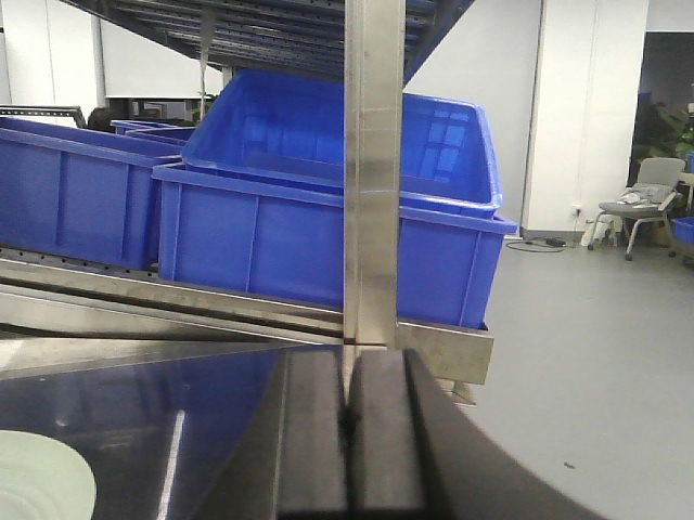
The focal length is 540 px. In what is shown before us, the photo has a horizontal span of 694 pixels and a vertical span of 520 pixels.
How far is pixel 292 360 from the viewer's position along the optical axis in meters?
0.106

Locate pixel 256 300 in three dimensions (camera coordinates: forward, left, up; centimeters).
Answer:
(68.8, 11.6, -7.5)

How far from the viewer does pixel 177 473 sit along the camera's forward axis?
43.2 cm

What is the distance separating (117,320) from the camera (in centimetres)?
68.7

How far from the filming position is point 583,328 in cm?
264.6

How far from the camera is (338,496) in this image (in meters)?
0.075

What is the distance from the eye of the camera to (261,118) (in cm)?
112.2

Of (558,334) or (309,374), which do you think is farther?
(558,334)

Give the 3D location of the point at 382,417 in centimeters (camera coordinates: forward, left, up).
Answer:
(9.1, -0.6, -3.0)

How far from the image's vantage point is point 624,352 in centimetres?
236.3

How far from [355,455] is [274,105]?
107.0 cm

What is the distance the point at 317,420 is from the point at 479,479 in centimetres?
2.9

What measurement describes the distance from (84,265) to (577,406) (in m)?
1.774

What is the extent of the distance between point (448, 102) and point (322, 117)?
28.3cm

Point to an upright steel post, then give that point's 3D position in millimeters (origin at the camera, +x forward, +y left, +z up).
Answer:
[374,163], at (634, -33, 94)

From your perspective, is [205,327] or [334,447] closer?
[334,447]

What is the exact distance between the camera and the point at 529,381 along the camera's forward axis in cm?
214.2

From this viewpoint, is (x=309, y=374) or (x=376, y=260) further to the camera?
(x=376, y=260)
